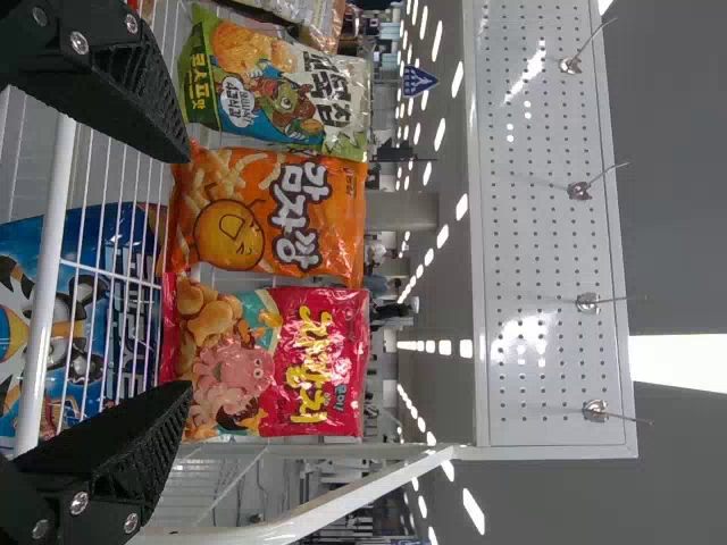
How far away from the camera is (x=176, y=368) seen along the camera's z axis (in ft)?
1.52

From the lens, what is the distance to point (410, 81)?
5.62 m

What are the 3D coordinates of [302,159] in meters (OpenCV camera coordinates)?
(-0.078, -0.131, 0.529)

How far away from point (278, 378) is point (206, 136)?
0.29 meters

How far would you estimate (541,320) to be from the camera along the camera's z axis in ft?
1.82

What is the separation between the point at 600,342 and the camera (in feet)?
1.82

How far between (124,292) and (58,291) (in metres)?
0.06

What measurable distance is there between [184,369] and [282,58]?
357 mm

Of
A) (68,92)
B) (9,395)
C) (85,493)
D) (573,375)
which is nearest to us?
(85,493)

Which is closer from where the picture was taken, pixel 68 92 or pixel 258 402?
pixel 68 92

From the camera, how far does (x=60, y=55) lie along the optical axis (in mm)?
101

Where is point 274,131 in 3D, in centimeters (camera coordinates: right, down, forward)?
(-10.7, -15.8, 50.7)

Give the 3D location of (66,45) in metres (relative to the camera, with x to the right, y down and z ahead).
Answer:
(-0.069, -0.052, 0.102)

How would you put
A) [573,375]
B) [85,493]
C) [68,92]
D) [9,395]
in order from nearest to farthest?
[85,493] < [68,92] < [9,395] < [573,375]

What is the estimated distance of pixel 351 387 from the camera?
531 mm

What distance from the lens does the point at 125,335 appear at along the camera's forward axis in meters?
0.49

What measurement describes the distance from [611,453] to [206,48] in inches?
25.97

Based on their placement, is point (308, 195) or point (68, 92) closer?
point (68, 92)

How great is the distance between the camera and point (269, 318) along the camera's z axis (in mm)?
487

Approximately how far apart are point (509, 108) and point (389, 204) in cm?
633.1

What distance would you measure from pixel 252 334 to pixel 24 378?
0.705 ft

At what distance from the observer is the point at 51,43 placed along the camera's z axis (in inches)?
4.01

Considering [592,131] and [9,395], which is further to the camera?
[592,131]
